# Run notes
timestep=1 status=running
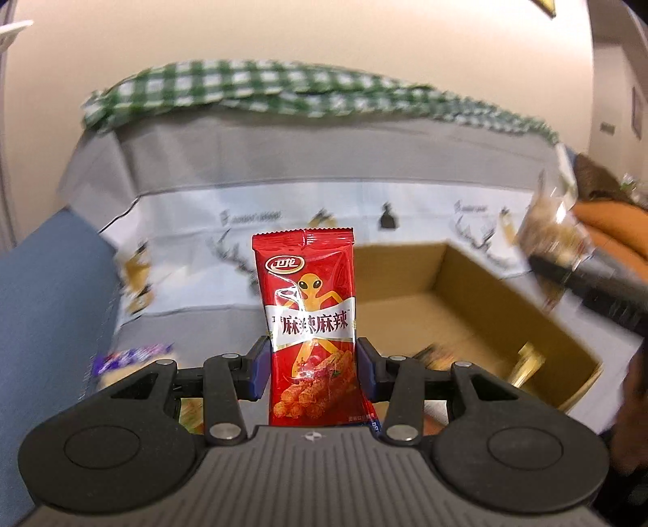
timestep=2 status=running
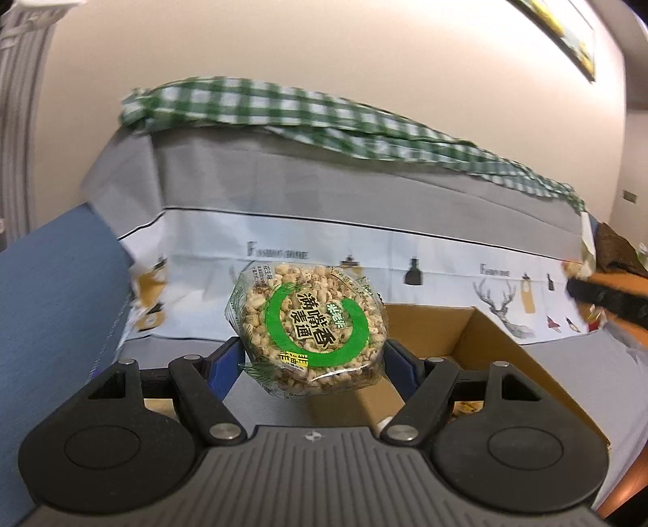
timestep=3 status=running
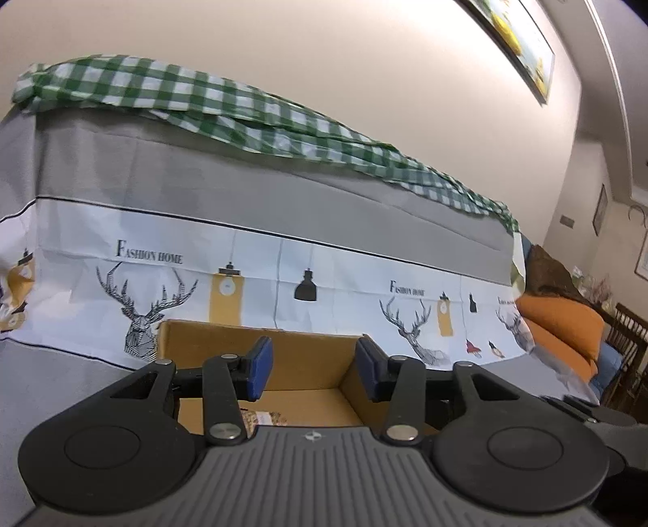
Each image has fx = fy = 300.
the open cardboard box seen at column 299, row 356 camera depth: 38.4 cm
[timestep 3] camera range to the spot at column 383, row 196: 70.9 cm
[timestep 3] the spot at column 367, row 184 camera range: 67.8 cm
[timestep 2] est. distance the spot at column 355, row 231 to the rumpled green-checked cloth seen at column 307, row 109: 28.4 cm
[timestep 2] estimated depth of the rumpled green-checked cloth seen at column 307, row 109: 56.6 cm
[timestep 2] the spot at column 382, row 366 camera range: 13.6 cm
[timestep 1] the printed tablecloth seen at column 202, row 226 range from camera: 57.4 cm
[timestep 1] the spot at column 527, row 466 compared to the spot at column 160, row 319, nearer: The spot at column 527, row 466
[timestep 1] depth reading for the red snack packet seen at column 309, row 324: 15.7 cm
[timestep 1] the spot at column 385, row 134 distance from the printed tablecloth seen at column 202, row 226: 48.0 cm
